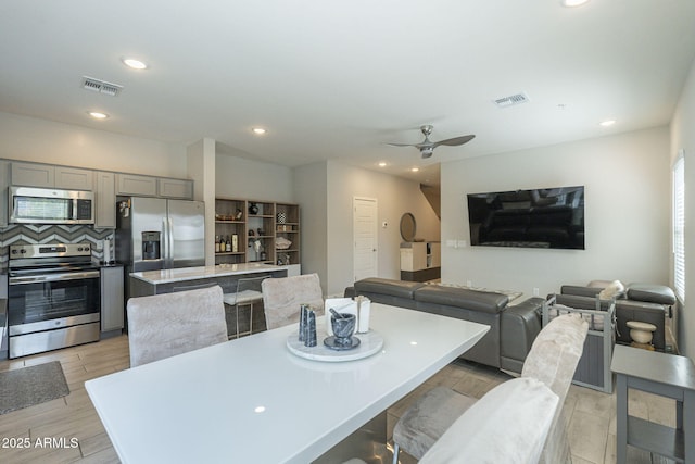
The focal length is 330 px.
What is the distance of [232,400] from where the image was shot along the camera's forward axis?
107 centimetres

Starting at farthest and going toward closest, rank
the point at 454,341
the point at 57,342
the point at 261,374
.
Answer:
the point at 57,342, the point at 454,341, the point at 261,374

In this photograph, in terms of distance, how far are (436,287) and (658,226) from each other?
11.6 feet

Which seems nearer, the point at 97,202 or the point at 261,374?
the point at 261,374

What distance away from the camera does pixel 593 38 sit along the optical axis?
2.39 meters

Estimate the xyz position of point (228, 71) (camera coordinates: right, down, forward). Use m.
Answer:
(-1.06, -1.43, 2.92)

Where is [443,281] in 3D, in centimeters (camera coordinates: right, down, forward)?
(188, 98, 645)

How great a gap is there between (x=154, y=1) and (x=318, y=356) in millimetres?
2334

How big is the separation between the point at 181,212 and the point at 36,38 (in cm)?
246

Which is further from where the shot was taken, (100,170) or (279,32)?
(100,170)

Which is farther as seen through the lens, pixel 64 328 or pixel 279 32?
pixel 64 328

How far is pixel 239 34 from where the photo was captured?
7.82 ft

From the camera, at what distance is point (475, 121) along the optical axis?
163 inches

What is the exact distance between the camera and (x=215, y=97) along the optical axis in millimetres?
3463

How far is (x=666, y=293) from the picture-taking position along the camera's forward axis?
3.36 meters

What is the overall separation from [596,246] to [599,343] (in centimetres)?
280

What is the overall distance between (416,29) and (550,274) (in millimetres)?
4558

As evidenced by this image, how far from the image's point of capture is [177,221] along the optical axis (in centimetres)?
455

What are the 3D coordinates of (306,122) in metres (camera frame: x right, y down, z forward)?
(-0.52, -1.41, 4.22)

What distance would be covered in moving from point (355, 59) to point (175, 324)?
92.7 inches

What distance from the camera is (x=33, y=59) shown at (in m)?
2.71

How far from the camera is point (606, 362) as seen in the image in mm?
2650

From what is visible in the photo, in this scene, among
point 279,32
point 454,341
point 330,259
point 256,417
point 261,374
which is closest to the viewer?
point 256,417
